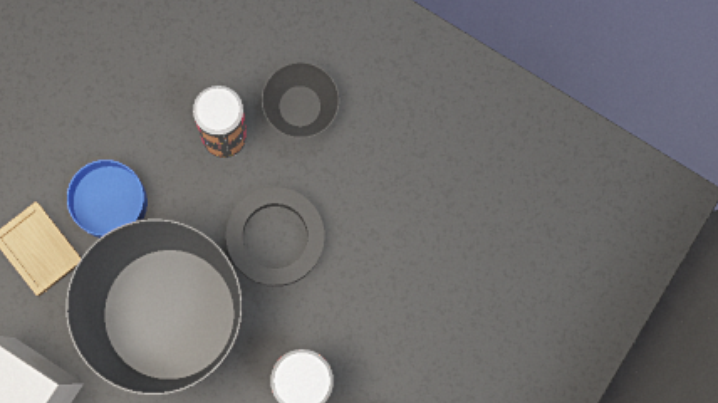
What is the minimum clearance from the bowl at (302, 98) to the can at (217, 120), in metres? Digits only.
0.025
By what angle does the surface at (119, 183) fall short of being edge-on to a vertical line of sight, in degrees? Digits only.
90
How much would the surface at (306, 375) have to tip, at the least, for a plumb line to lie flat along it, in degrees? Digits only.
90
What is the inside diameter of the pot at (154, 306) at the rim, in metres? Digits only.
0.177
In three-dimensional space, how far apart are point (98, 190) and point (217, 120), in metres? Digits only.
0.202
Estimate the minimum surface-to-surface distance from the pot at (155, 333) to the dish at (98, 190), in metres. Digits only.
0.023
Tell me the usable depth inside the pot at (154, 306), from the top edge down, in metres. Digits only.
0.152
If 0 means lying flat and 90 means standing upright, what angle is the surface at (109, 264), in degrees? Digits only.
83
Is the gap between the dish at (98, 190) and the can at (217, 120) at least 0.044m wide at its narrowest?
Yes.
